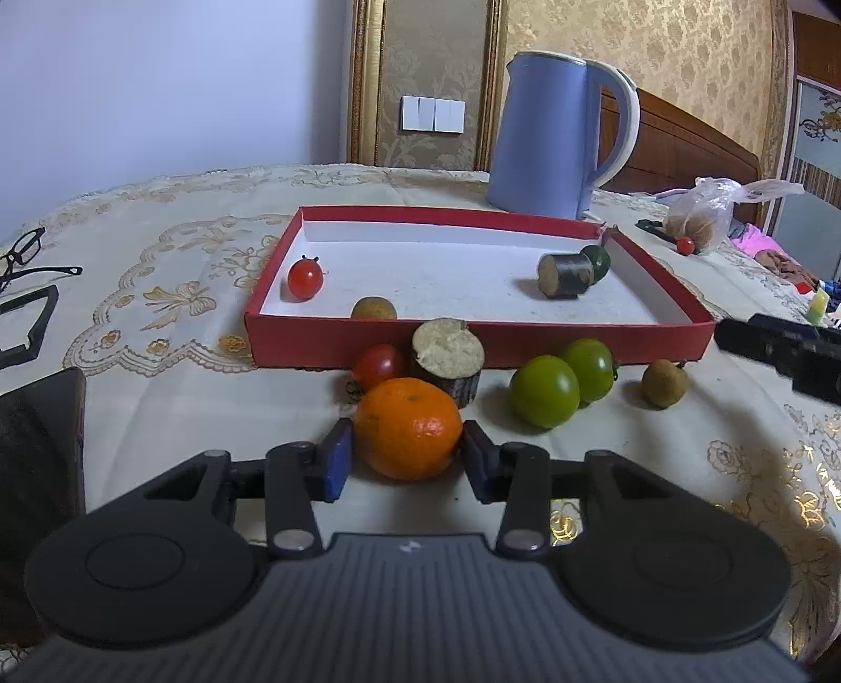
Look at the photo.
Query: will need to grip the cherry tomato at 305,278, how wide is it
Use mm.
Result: Maybe 26 mm.
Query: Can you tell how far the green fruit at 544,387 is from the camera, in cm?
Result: 17.0 cm.
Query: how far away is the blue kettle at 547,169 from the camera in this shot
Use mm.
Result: I'd estimate 447 mm.
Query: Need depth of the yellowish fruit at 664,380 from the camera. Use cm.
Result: Approximately 18.8 cm.
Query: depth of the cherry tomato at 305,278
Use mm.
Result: 256 mm or so.
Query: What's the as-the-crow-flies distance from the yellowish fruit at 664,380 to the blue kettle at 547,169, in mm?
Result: About 351 mm, straight-line.
